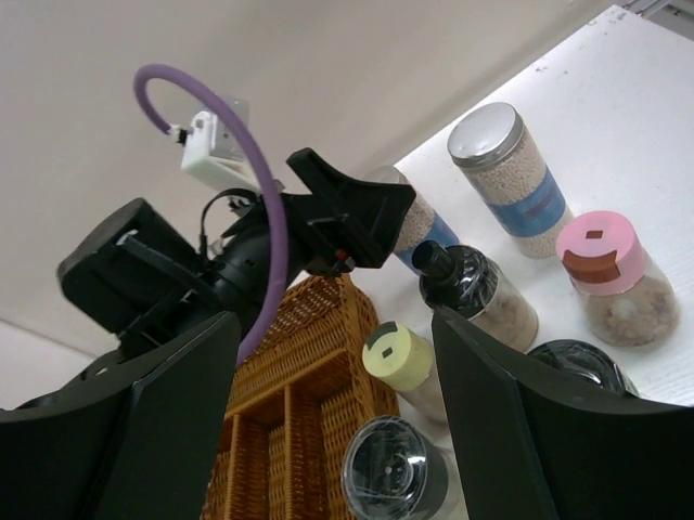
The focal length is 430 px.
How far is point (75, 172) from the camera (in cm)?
62.9
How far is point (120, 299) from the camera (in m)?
0.242
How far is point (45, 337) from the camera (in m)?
0.900
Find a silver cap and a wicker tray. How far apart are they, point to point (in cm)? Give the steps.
Silver cap: at (488, 134), depth: about 32.2 cm
Wicker tray: at (305, 392), depth: about 47.2 cm
Gap across the image: about 28.6 cm
Depth gap = 47.2 - 32.2 = 15.0 cm
Straight-line distance = sqrt(gap across the image^2 + depth gap^2) = sqrt(28.6^2 + 15.0^2) = 32.3 cm
